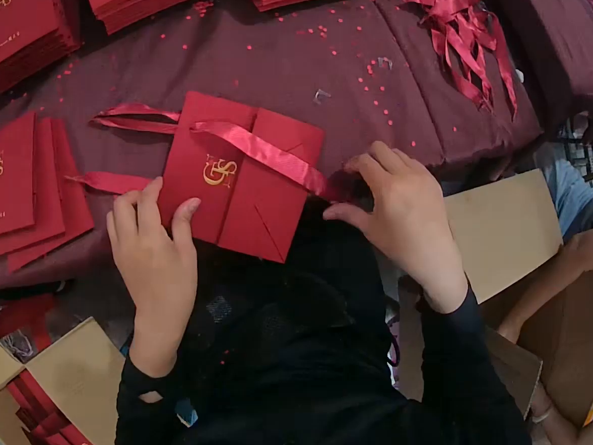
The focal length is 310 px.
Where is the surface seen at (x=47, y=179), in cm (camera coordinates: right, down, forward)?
(-26.0, -4.6, 24.7)

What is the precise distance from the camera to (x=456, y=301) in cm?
26.8

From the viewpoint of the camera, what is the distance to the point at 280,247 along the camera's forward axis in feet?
1.01

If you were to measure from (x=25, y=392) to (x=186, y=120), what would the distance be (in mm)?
783

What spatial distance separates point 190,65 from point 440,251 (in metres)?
0.31

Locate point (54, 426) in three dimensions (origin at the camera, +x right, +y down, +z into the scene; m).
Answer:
(-0.536, 0.506, 0.442)

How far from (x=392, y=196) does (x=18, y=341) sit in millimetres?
1656

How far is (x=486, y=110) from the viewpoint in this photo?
328mm

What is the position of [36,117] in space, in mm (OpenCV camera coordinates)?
(-293, -125, 247)

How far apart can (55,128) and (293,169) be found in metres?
0.27

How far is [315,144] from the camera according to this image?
0.30 meters

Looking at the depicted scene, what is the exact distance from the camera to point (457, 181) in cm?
53.6

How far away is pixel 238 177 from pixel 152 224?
0.312 feet

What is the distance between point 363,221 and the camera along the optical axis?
27.5cm

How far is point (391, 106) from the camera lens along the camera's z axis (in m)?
0.32

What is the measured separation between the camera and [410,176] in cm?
24.6

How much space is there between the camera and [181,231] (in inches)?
10.57
